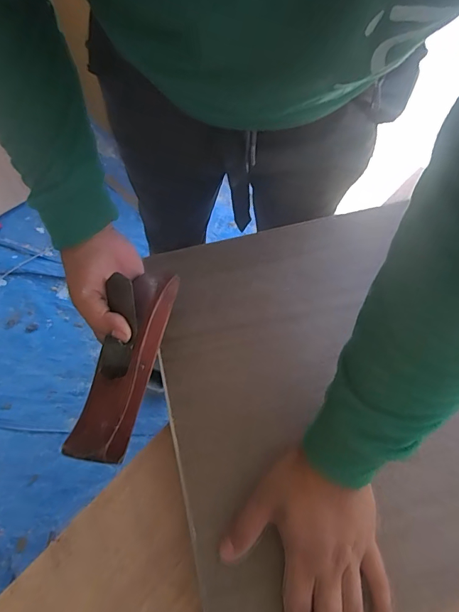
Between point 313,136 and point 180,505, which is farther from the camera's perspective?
point 313,136

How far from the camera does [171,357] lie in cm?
44.1

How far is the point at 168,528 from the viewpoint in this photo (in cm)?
40.2

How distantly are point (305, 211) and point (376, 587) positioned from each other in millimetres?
437

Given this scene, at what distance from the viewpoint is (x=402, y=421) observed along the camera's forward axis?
0.30 meters

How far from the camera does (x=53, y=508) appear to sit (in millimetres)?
962

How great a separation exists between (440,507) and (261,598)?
0.18m

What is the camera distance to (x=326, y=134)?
48.7 centimetres

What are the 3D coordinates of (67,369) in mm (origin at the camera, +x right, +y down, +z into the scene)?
(-443, 170, 1104)

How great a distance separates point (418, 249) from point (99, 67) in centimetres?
41.6

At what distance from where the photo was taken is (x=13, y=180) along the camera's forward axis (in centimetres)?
128.6

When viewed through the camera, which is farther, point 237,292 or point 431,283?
point 237,292

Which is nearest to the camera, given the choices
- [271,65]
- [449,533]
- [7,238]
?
[271,65]

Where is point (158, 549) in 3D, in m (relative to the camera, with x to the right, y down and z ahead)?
(-0.066, 0.225, 0.396)

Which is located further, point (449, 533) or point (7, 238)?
point (7, 238)

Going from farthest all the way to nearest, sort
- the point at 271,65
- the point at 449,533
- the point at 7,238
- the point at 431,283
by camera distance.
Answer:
the point at 7,238 → the point at 449,533 → the point at 431,283 → the point at 271,65

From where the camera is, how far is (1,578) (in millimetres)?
910

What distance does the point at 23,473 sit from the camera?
99.6cm

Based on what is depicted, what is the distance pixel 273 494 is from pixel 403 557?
131mm

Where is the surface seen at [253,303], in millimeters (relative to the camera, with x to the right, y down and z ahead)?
(27, -5, 464)

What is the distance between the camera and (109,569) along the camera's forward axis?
15.37 inches

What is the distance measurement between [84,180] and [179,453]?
0.28 meters

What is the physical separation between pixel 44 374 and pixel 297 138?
928mm
